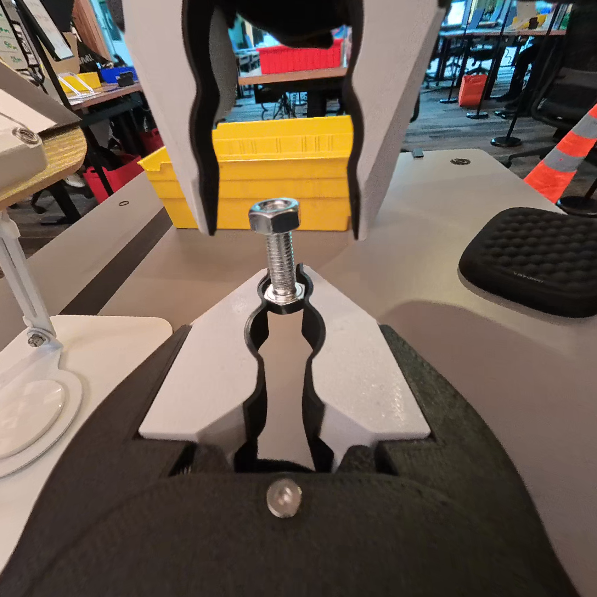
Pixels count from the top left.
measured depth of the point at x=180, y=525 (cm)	4.5
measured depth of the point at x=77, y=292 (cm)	33.8
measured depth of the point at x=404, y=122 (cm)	8.9
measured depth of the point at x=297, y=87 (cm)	146.9
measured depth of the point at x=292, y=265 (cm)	10.8
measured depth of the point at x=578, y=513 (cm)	16.5
